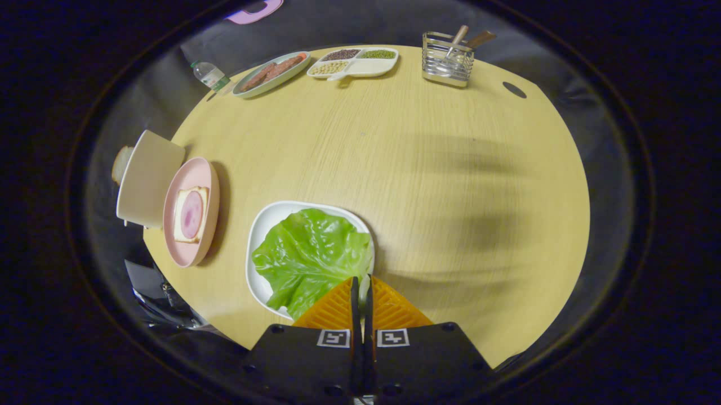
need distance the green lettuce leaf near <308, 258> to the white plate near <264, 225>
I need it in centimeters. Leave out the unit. 7.8
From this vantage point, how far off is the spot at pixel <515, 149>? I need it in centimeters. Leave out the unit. 17.5
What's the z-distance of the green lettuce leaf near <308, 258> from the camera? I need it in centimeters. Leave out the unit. 16.2
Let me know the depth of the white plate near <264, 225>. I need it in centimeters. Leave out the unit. 19.2
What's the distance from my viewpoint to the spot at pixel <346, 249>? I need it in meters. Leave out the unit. 0.163
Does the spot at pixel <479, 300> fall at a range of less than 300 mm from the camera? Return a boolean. true
